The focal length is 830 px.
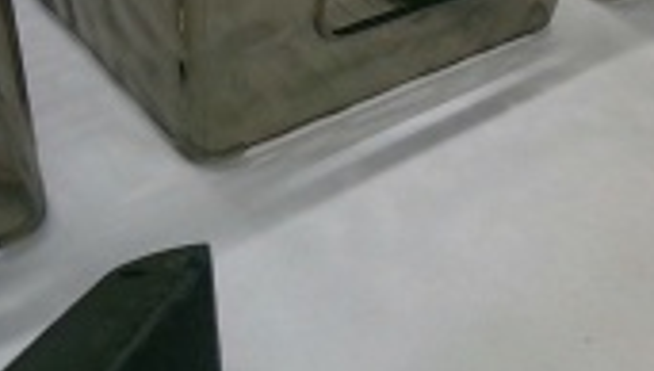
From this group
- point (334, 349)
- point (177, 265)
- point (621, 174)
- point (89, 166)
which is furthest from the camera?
point (621, 174)

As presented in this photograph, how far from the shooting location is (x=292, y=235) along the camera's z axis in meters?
0.22

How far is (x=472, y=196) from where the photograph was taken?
0.23 metres

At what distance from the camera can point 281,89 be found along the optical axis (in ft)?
0.74

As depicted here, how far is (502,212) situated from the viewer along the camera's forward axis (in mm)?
230

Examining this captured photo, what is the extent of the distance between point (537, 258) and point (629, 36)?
12.9 cm

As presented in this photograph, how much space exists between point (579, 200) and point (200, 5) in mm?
119

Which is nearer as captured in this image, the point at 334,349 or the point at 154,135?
the point at 334,349

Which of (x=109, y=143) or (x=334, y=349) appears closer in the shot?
(x=334, y=349)

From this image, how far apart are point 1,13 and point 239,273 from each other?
0.253 ft

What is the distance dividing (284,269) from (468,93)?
9.6cm

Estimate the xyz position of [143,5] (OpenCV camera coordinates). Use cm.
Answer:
(-4.4, -4.4, 21.4)

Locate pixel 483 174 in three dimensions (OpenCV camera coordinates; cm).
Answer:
(4.6, -0.3, 24.1)

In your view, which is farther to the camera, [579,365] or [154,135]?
[154,135]

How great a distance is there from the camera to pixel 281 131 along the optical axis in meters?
0.24

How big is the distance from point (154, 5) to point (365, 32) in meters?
0.06

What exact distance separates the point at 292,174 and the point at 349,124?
28mm

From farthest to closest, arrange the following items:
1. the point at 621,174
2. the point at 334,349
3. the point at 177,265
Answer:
the point at 621,174
the point at 334,349
the point at 177,265

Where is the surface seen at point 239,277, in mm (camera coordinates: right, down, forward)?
(-20, 22, 205)

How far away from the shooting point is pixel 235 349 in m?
0.19

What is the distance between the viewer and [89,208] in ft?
0.71

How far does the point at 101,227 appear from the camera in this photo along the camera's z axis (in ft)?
0.70

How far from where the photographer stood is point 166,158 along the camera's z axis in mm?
231
